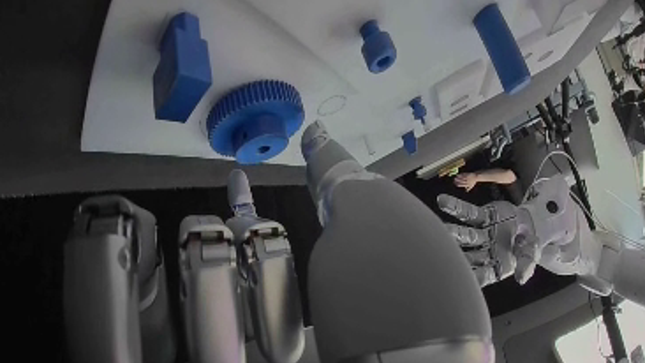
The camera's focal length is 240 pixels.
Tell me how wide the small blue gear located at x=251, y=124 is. about 5.4 centimetres
